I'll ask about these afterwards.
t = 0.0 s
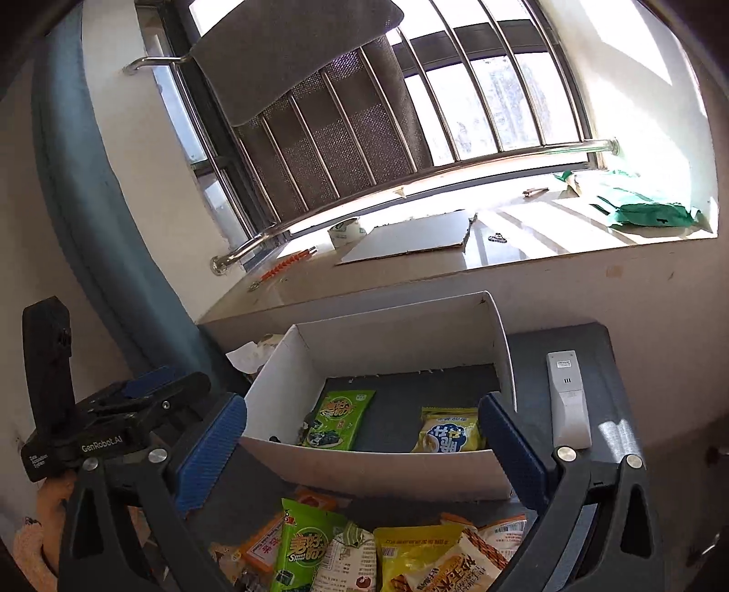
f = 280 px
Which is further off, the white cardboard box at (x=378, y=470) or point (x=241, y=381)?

point (x=241, y=381)

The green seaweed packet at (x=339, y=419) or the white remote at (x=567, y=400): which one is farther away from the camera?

the green seaweed packet

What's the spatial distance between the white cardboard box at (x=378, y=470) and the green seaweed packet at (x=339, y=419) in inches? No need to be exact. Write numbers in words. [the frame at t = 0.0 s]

seven inches

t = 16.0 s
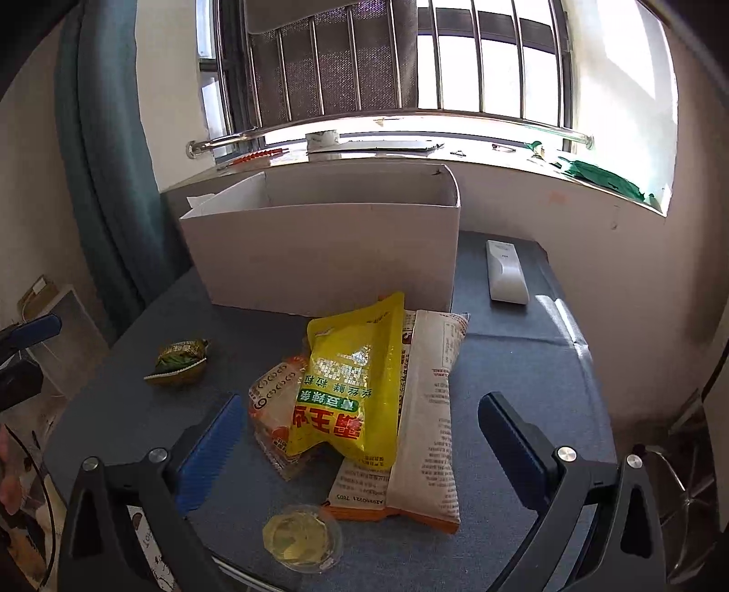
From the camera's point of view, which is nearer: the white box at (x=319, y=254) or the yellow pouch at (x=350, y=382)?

the yellow pouch

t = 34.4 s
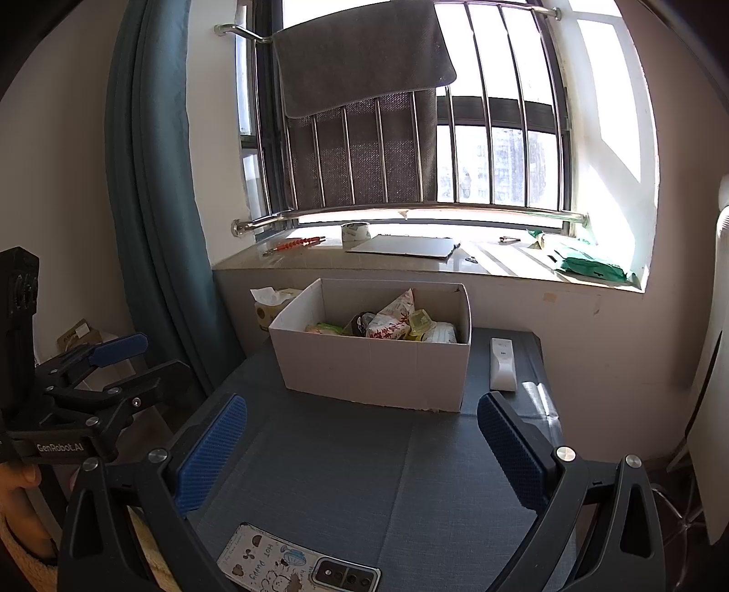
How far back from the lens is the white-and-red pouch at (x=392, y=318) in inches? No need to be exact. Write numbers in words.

eighteen inches

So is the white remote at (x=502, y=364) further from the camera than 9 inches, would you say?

yes

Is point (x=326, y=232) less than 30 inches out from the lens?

no

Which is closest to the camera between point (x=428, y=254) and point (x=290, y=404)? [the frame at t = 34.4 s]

point (x=290, y=404)

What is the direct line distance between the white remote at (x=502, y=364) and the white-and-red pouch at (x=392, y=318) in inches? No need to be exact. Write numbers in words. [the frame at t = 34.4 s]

eight inches

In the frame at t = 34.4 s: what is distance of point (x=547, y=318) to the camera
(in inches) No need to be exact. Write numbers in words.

twenty inches

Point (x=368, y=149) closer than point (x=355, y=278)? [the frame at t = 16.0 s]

no

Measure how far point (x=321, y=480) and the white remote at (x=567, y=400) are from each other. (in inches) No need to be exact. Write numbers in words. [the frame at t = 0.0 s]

eleven inches

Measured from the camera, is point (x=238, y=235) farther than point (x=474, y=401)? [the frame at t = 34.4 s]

yes

